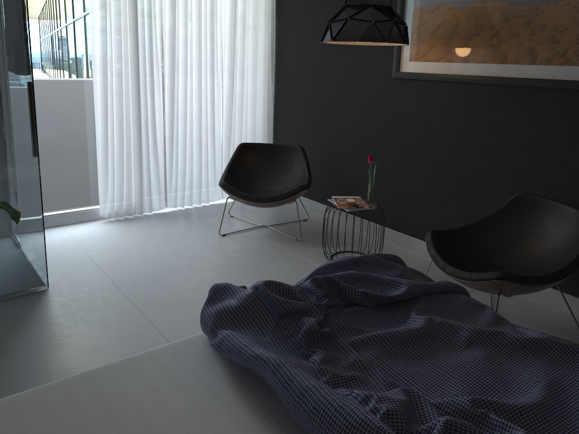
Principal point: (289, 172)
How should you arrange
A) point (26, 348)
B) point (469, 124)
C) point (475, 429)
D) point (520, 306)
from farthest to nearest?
point (469, 124), point (520, 306), point (26, 348), point (475, 429)

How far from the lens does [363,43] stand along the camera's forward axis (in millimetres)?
3650

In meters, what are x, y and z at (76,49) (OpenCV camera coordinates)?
(-1.76, -1.01, 4.11)

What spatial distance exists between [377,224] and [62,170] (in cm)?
272

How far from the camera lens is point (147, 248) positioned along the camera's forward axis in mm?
3811

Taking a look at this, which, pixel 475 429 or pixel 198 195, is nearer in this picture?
pixel 475 429

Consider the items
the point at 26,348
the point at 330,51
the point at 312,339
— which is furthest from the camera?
the point at 330,51

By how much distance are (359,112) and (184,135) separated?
1.64 metres

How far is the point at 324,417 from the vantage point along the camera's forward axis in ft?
3.95

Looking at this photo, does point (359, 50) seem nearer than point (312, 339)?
No

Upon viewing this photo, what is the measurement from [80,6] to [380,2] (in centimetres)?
245

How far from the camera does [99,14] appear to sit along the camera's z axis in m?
4.08

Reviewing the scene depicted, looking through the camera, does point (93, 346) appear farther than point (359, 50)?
No

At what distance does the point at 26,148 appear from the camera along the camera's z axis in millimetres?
2885

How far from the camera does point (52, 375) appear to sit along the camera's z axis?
2279 mm

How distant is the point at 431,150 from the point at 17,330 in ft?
9.56

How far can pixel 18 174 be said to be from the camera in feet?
9.48

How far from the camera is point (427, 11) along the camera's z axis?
363 cm

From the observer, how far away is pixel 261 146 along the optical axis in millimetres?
4615

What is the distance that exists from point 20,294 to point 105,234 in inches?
43.2

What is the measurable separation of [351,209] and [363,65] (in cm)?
138

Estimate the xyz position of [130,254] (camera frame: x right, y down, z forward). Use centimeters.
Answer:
(-118, 61, 370)

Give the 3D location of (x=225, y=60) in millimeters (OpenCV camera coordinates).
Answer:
(-622, -1092, 4880)
